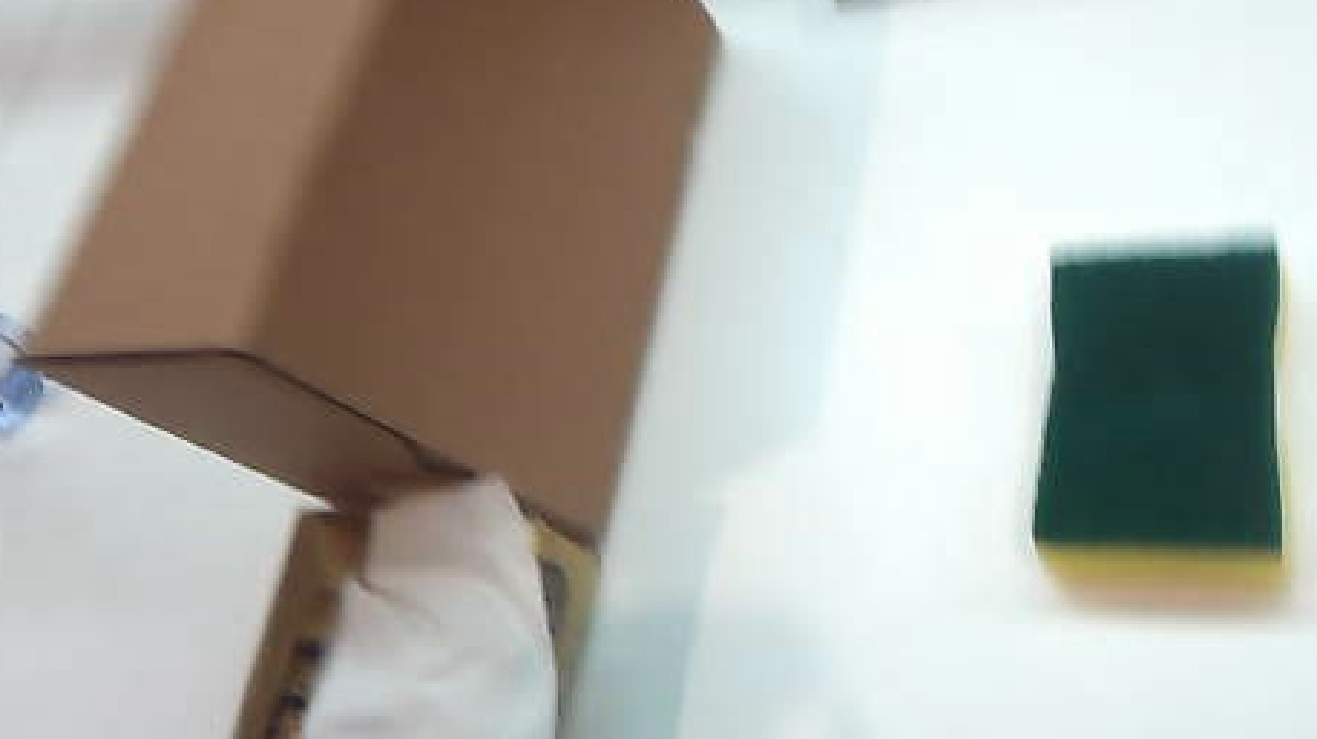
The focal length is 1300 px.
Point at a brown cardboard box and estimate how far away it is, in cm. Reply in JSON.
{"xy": [366, 268], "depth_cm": 37.4}
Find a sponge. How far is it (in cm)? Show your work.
Position in the image: (1160, 455)
Edge pixels: (1051, 408), (1272, 408)
Span in the image = 1272 - 1051 = 221 px
Physical span: about 6.4 cm
Depth = focal length * physical span / span in the image = 1300 * 6.4 / 221 = 37.6 cm
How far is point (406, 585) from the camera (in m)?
0.422
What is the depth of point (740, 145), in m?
0.545
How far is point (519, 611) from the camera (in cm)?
40.9
